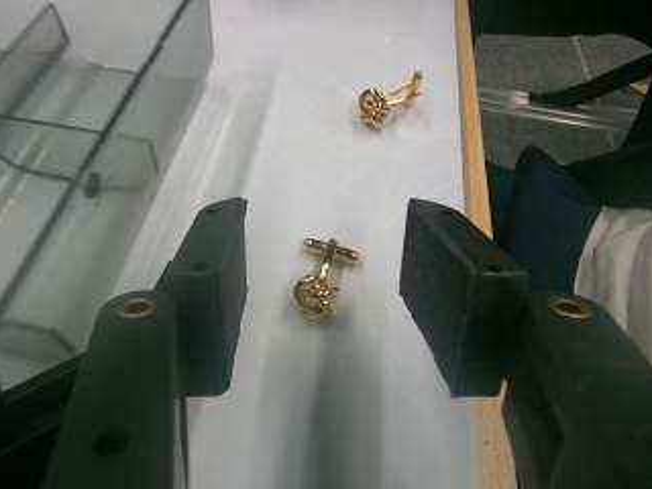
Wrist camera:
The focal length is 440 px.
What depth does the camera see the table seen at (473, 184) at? About 163 millimeters.
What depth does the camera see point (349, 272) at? About 137 millimeters.
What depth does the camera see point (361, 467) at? About 108 millimeters.
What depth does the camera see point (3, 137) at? About 129 millimeters.
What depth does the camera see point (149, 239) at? About 135 millimeters.
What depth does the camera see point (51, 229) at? About 83 millimeters.
